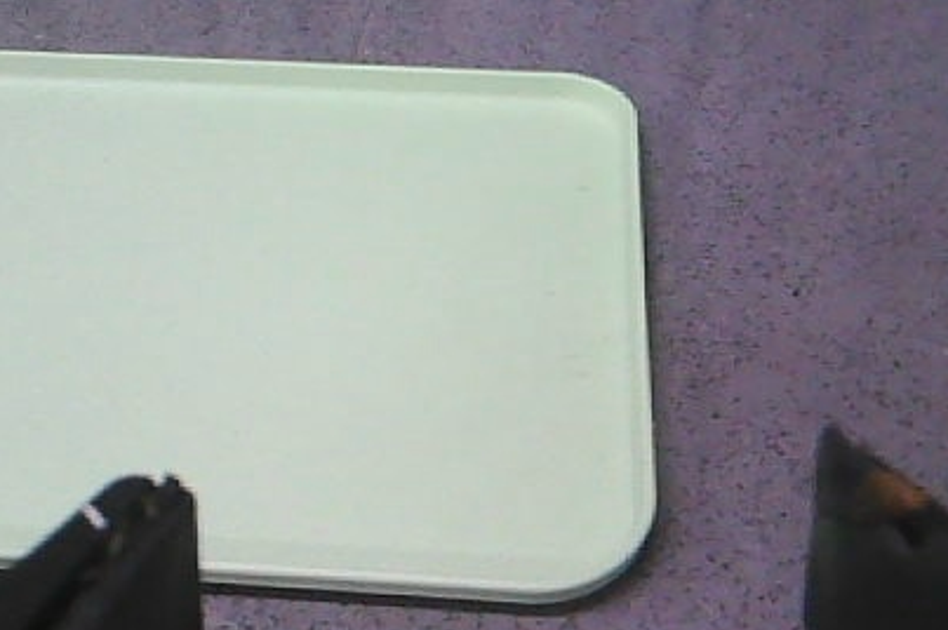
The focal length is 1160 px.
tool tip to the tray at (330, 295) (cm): 29.5
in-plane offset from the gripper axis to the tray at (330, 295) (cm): left by 5.5, then down by 9.2
